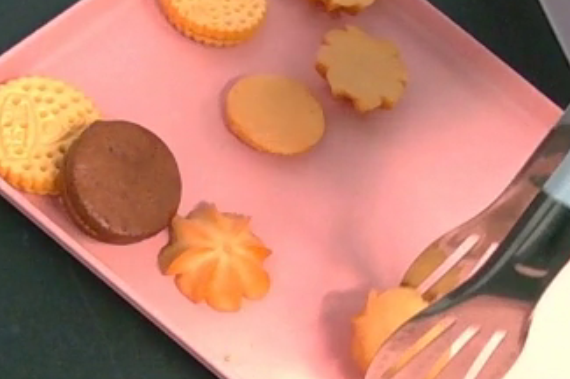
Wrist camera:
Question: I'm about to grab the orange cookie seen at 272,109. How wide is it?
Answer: 1.7in.

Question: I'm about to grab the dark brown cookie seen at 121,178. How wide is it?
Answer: 1.7in.

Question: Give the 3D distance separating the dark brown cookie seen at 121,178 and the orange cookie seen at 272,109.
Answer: 3.3in.

